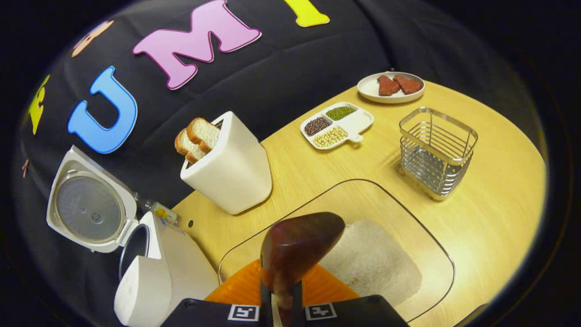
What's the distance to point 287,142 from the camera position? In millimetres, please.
484 millimetres from the camera.
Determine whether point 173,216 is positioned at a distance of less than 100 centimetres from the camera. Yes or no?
Yes
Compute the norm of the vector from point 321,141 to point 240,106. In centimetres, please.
32.7 centimetres or so.
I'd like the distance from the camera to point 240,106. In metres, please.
Roughly 0.556 metres from the viewpoint.
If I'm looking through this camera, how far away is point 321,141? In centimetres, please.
About 39.2 centimetres.
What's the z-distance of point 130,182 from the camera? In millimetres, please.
Roughly 480 millimetres from the viewpoint.
